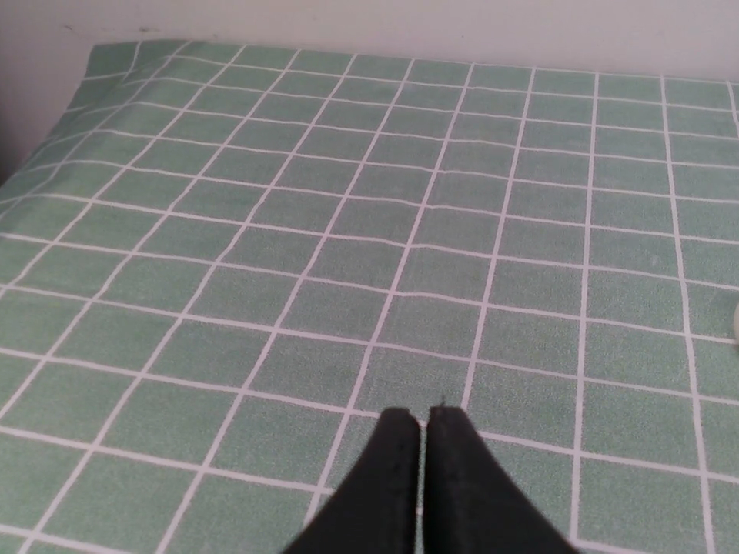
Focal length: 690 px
Q: Which is farther out, the spot at pixel x=87, y=280 or the spot at pixel x=24, y=107?
A: spot at pixel x=24, y=107
Q: Nearer to camera: the spot at pixel x=296, y=341, or the spot at pixel x=515, y=433?
A: spot at pixel x=515, y=433
Q: How far away from the viewer does the spot at pixel x=172, y=320 sit in m?
A: 0.324
Q: Tell me how far into the scene the spot at pixel x=569, y=275 sits, measured from the camera. Report lengths in m.
A: 0.336
